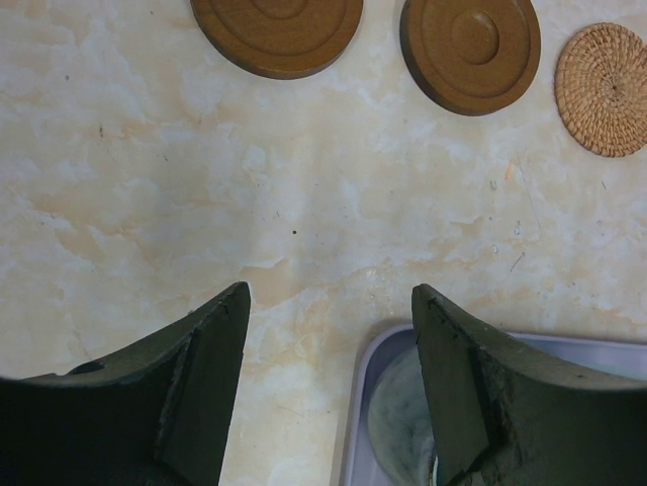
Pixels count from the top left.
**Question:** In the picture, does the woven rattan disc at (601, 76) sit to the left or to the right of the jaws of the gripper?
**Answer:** Right.

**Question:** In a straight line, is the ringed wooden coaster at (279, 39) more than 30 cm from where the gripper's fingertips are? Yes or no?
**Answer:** No.

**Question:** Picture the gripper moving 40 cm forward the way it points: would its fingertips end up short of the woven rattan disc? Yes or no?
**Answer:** No.

